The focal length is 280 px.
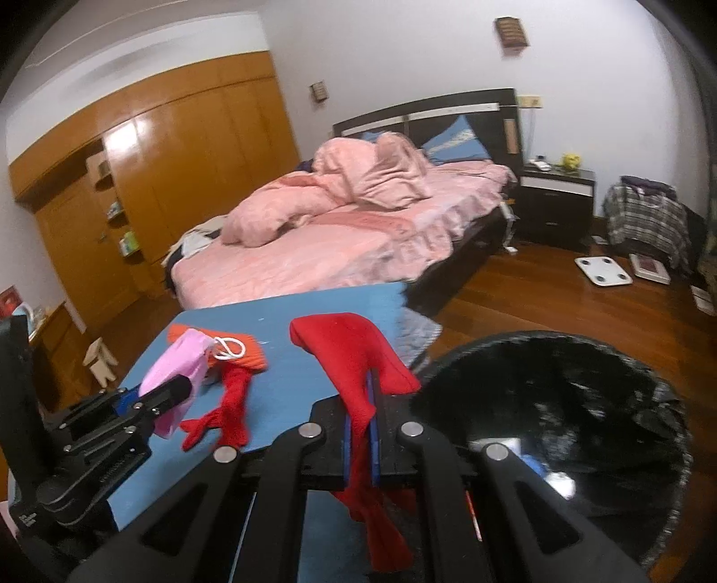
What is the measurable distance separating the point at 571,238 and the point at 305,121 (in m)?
3.196

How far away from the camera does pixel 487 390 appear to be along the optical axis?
30.1cm

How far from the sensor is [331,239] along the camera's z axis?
37.13 inches

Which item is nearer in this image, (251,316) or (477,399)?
(477,399)

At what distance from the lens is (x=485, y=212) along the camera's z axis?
50.81 inches

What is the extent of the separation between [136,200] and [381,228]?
2.875m

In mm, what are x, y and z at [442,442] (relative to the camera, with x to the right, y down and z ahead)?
(24, 39, 70)

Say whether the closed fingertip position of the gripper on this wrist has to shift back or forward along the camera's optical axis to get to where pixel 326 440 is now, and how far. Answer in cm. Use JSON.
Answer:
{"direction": "back", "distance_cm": 5.2}

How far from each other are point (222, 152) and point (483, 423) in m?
3.552

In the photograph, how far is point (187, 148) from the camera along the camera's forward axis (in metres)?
2.311

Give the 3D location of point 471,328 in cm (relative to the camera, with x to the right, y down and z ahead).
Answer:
(46.6, 8.9, 107.4)

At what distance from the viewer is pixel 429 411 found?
0.892 ft

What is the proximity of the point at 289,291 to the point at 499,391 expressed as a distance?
568 mm

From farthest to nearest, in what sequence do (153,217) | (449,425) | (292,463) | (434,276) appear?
(153,217) > (434,276) > (449,425) > (292,463)

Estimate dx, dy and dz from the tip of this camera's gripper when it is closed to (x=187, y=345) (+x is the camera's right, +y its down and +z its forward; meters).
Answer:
(-0.131, -0.007, 0.048)

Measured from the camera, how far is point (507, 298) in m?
1.162

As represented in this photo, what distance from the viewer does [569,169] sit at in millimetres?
1218

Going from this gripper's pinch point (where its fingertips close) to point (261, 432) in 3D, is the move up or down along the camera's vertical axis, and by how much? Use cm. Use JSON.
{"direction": "down", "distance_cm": 11.2}

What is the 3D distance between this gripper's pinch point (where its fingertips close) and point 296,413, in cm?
20.9

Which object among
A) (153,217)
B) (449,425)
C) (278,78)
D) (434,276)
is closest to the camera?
(449,425)

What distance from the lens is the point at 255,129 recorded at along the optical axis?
110.36 inches

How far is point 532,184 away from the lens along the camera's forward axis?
1.313 m

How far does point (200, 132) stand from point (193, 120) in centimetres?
19.4

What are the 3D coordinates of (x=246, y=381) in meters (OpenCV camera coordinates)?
(-0.153, 0.102, 0.344)

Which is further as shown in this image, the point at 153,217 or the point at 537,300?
the point at 153,217

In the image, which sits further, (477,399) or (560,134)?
(560,134)

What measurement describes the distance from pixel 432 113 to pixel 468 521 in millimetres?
2441
